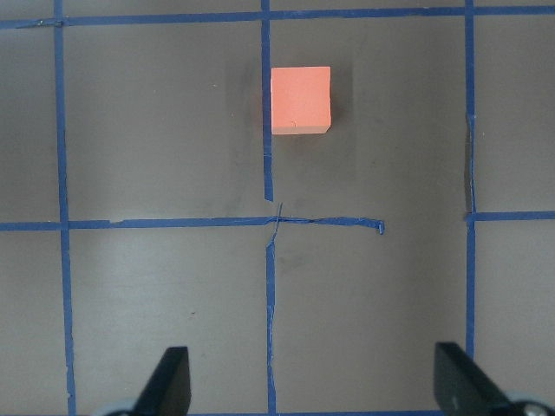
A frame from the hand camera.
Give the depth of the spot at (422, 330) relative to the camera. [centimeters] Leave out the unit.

48.2

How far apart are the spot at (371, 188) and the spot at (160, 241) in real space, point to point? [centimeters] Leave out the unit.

25.8

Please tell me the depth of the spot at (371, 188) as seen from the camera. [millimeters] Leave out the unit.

475

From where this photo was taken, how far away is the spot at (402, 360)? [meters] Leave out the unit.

0.484

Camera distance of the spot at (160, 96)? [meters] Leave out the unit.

0.472

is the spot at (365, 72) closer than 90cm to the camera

Yes

